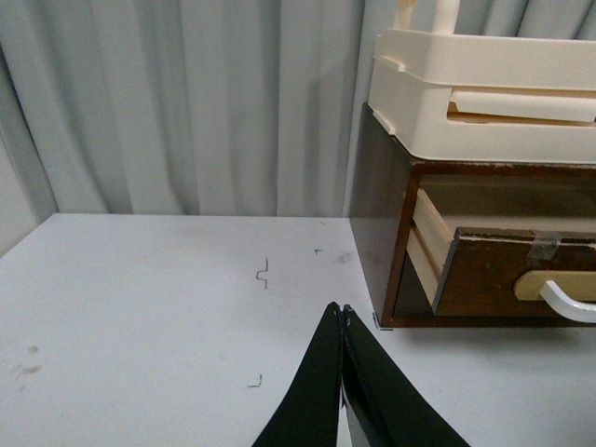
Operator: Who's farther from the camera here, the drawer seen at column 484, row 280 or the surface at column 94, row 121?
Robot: surface at column 94, row 121
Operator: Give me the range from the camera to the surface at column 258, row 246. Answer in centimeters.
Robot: 61.0
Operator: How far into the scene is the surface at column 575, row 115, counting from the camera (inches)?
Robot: 13.1
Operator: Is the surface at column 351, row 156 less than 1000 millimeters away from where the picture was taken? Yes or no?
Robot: Yes.
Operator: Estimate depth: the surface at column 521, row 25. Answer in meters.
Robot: 0.544
